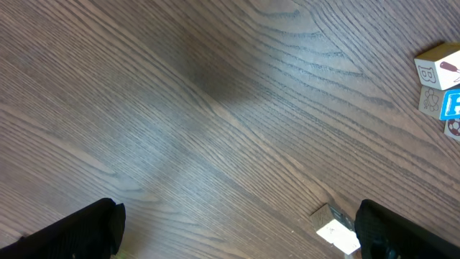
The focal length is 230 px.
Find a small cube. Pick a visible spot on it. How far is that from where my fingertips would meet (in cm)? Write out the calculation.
Where the fingertips would meet: pixel (228, 212), depth ≈ 9.5 cm
Small cube: pixel (438, 62), depth ≈ 20.6 cm
Forward = object depth - fingertip depth = 20.6 - 9.5 = 11.1 cm
Right of the fingertips ≈ 18.6 cm
Down from the fingertips ≈ -9.4 cm
Distance = sqrt(forward^2 + right^2 + down^2) = sqrt(11.1^2 + 18.6^2 + (-9.4)^2) = 23.6 cm
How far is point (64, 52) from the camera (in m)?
0.248
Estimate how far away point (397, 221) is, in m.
0.073
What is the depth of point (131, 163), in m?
0.298
